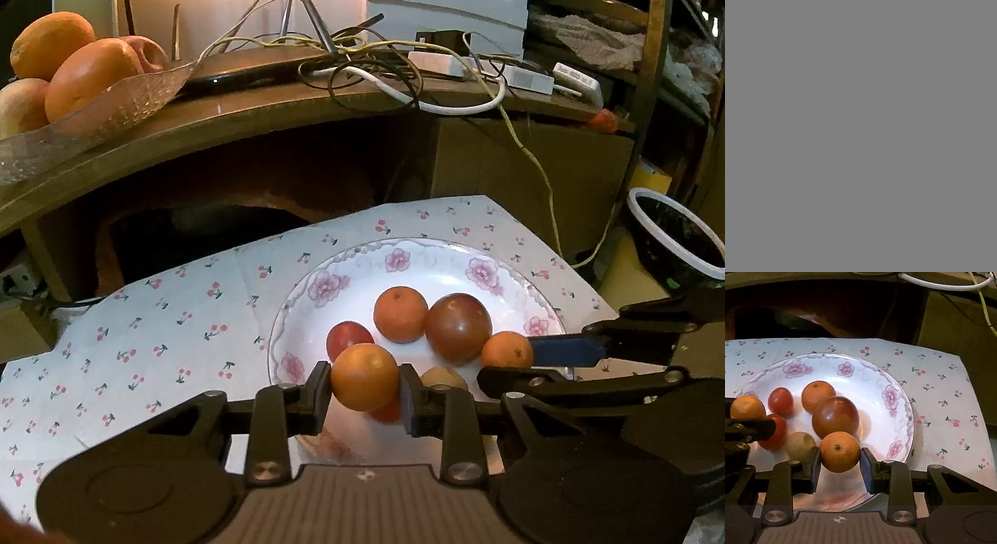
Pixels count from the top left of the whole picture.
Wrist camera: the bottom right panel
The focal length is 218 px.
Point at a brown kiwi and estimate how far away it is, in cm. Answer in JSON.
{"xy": [800, 442], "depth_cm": 17.5}
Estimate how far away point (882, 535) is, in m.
0.048
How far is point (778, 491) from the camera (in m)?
0.070
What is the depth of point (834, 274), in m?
0.246
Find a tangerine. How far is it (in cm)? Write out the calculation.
Location: (817, 396)
Edge pixels: (802, 406), (829, 383)
Size in pixels = √((829 − 802)² + (406 − 383)²) = 35 px
True size ≈ 3.4 cm
Depth = focal length × true size / size in pixels = 218 × 3.4 / 35 = 21.2 cm
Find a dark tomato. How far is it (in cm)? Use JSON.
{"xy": [835, 418], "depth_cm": 17.7}
